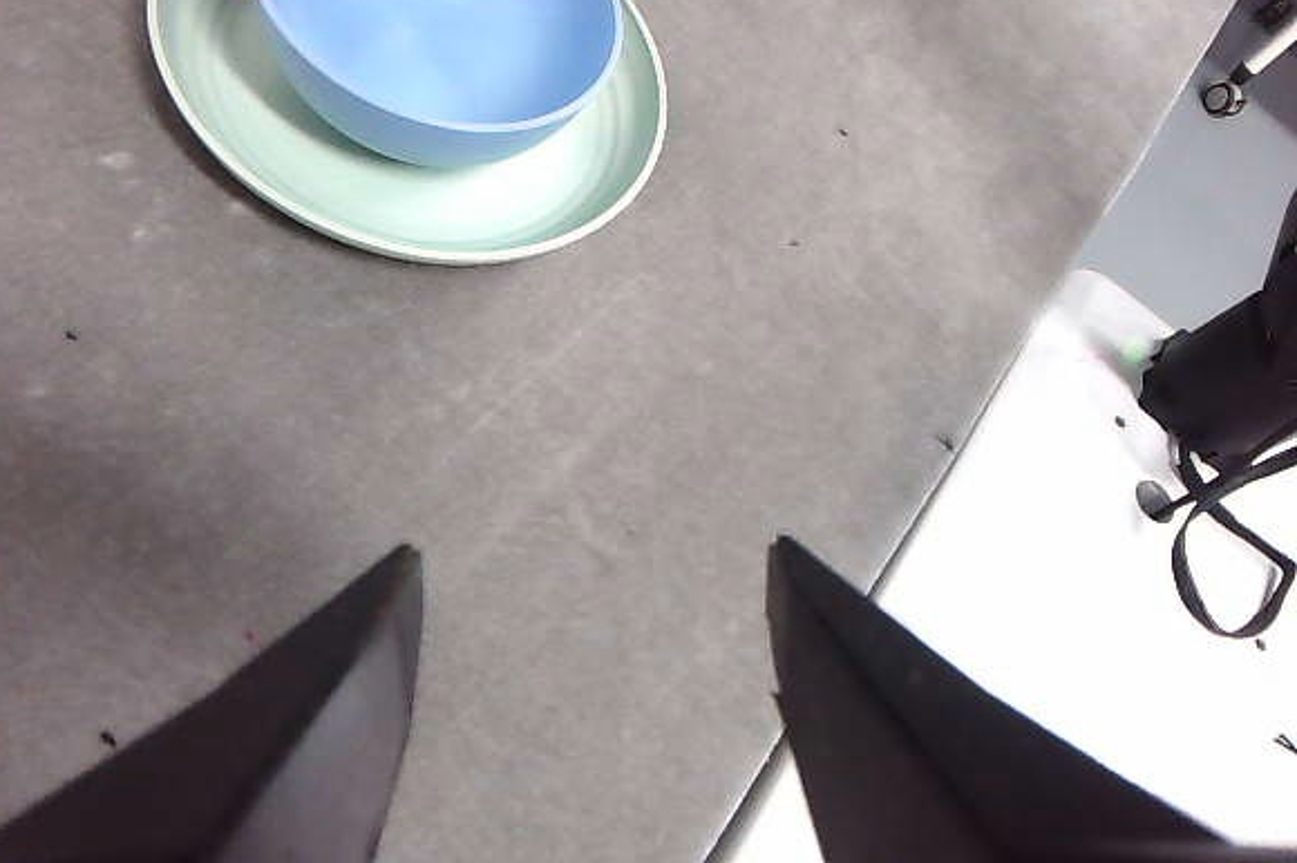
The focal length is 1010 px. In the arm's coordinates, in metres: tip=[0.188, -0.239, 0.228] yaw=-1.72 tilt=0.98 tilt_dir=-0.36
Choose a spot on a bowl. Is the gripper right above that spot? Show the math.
Bowl: at (428, 5)
Spot straight below the gripper: (386, 826)
Offset right in the image ~ -0.021 m (measured in the arm's xy plane; from this camera angle, the point appears right of the landing spot)
Offset up in the image ~ 0.304 m
Image right, in the arm's axes = (cos(yaw), sin(yaw)) = (cos(-1.72), sin(-1.72)) = (-0.149, -0.989)
Image up, in the arm's axes = (-sin(yaw), cos(yaw)) = (0.989, -0.149)
Move = offset right * image right + offset up * image up = -0.021 * (-0.149, -0.989) + 0.304 * (0.989, -0.149) = (0.304, -0.025) m
Goal = tip + move = (0.188, -0.239) + (0.304, -0.025) = (0.492, -0.264) m
Length of the move = sqrt(0.304**2 + (-0.025)**2) = 0.305 m
Lined up (within 0.02 m)? 0.305 >= 0.02, so no
